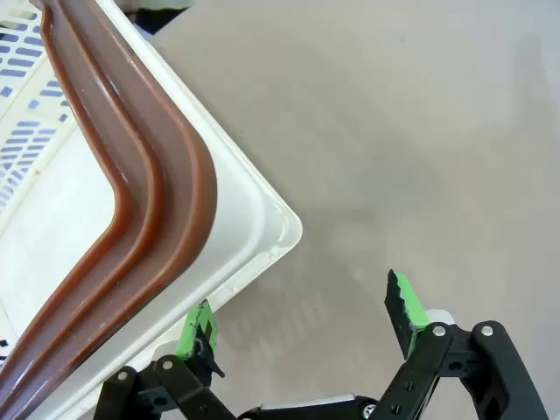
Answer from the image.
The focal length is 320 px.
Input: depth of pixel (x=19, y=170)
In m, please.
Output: 0.255m
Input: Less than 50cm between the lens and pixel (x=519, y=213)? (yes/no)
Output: yes
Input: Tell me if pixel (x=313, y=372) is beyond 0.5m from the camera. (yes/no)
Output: no
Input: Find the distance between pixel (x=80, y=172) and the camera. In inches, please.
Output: 11.0in
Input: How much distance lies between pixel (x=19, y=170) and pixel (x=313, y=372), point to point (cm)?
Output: 35.5cm
